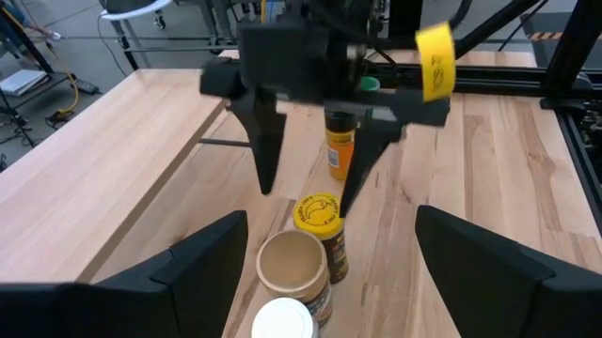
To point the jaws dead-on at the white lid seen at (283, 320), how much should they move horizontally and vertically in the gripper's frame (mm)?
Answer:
left by 25 millimeters, down by 121 millimeters
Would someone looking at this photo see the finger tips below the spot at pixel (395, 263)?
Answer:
no
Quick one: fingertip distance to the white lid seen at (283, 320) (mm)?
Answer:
approximately 143 millimeters
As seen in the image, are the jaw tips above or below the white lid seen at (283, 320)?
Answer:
above
